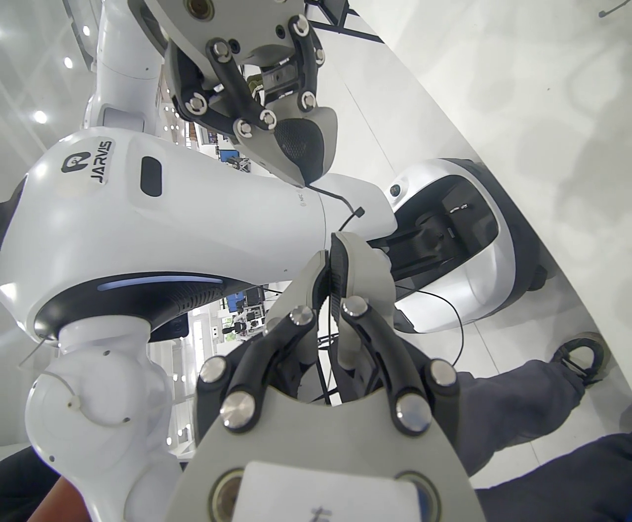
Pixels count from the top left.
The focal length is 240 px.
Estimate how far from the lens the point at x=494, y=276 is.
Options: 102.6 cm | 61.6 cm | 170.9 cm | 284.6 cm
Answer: 61.6 cm
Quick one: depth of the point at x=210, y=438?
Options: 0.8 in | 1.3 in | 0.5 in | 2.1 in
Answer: 2.1 in
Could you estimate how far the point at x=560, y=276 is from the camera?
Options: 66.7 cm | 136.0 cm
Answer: 66.7 cm
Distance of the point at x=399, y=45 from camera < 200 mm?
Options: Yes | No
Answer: No
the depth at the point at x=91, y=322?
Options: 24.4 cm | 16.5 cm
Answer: 24.4 cm
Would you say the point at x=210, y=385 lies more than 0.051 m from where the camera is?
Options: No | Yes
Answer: Yes
